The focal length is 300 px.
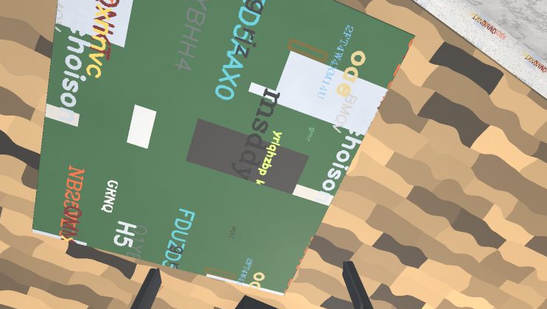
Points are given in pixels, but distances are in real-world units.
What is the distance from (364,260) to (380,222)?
5.1 cm

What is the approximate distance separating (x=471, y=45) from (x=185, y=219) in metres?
0.28

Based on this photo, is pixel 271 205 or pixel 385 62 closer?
pixel 385 62

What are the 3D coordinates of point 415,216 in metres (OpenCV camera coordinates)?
(0.153, 0.067, 0.322)

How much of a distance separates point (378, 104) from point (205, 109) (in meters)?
0.12

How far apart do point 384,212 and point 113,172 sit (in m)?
0.26

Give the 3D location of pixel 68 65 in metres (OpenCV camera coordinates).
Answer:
(-0.130, -0.056, 0.184)

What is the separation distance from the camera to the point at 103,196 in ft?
0.71

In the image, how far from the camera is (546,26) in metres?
0.83

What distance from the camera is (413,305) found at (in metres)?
0.37

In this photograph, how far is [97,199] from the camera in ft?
0.71

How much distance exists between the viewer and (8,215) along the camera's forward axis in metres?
0.29

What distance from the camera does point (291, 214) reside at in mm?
232

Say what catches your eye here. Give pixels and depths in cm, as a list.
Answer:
- box (206, 121): 20.2 cm

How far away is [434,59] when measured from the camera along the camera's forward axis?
0.869ft

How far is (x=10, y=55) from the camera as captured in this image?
0.790ft
